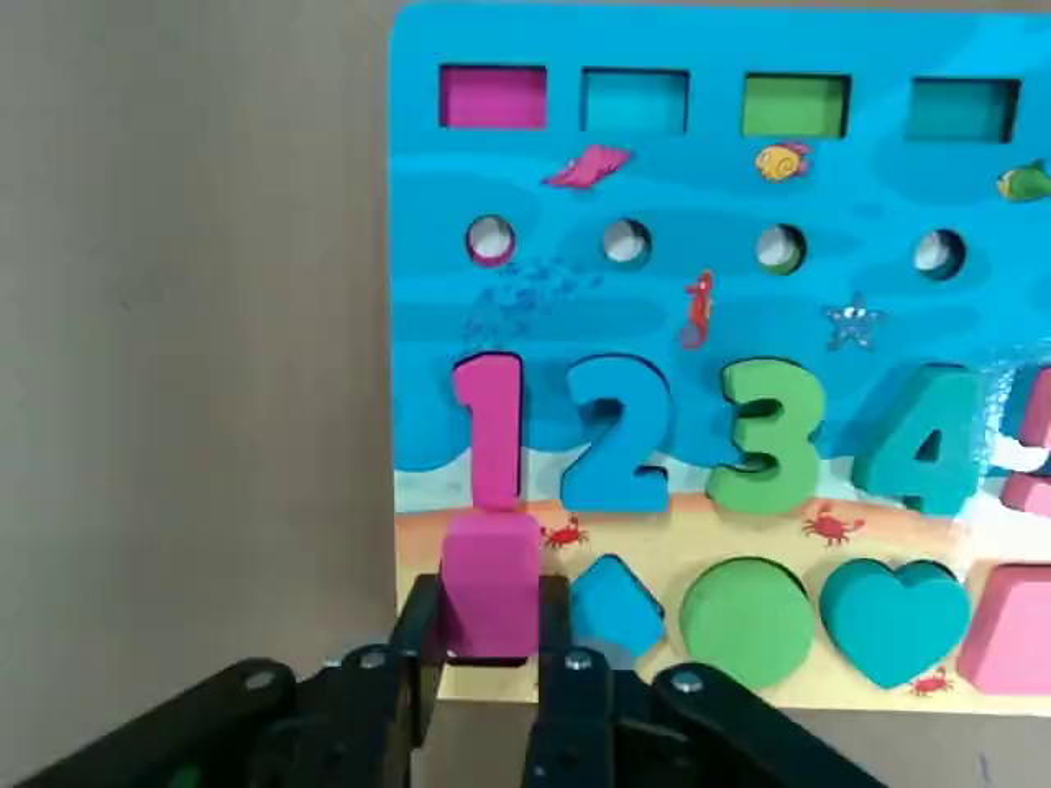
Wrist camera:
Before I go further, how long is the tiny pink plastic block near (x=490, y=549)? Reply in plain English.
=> The object referred to as the tiny pink plastic block near (x=490, y=549) is roughly 3.4 cm long.
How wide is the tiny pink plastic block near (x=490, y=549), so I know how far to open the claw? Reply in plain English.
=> The estimated width of the tiny pink plastic block near (x=490, y=549) is 2.2 cm.
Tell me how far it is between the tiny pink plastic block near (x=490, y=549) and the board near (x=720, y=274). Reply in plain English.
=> A string stretched from the tiny pink plastic block near (x=490, y=549) to the board near (x=720, y=274) would measure 8.5 cm.
